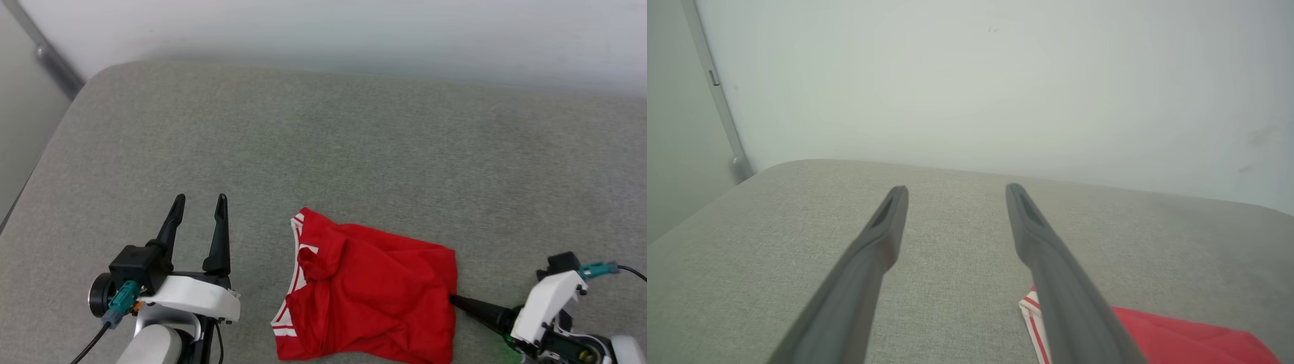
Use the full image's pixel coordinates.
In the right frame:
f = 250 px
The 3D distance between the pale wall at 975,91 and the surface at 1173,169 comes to 0.574 meters.
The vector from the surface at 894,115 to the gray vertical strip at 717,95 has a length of 0.469 meters.
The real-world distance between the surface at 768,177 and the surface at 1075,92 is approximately 0.646 meters.
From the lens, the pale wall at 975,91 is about 0.589 meters away.
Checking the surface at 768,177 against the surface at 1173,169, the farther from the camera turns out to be the surface at 1173,169.
